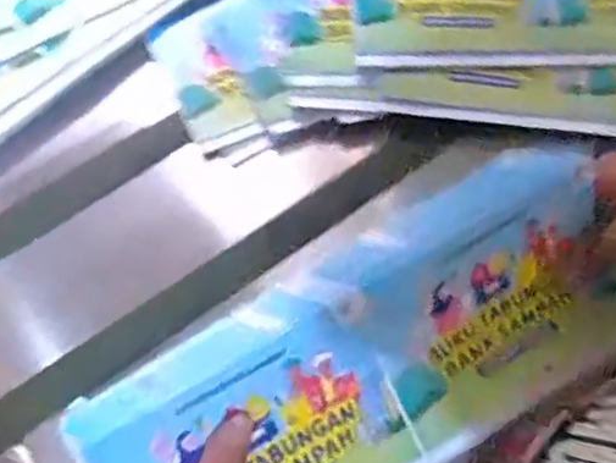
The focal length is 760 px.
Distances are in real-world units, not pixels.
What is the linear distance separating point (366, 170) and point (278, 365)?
226 millimetres

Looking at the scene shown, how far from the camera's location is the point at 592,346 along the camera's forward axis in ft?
1.48

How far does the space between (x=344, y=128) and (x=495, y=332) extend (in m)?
0.20

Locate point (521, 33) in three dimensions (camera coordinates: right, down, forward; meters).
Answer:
(0.158, -0.148, 0.583)

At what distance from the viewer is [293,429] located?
0.39m

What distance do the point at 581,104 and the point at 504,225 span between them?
19.4 cm

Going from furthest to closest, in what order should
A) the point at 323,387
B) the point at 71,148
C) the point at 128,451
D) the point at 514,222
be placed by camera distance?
the point at 71,148
the point at 514,222
the point at 323,387
the point at 128,451

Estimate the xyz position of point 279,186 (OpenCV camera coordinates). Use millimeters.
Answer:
(-22, -33, 563)

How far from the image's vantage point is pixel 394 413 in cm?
41.3

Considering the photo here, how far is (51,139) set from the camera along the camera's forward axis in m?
0.55

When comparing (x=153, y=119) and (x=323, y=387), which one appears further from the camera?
(x=153, y=119)

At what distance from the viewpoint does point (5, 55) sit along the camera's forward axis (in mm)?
545

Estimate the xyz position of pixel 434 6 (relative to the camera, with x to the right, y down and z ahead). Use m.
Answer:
(0.093, -0.167, 0.576)

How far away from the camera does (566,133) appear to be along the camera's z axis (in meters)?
0.58

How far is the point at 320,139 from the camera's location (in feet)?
1.84

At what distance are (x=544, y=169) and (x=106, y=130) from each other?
12.15 inches

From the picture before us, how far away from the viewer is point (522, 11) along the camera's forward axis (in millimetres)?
590

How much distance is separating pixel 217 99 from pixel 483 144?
0.657 feet

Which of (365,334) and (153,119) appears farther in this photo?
(153,119)

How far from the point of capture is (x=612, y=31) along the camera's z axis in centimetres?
60.2

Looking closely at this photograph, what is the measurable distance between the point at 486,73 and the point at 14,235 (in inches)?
14.47

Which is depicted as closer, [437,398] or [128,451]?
[128,451]

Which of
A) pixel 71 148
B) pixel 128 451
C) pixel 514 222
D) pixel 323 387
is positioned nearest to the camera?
pixel 128 451
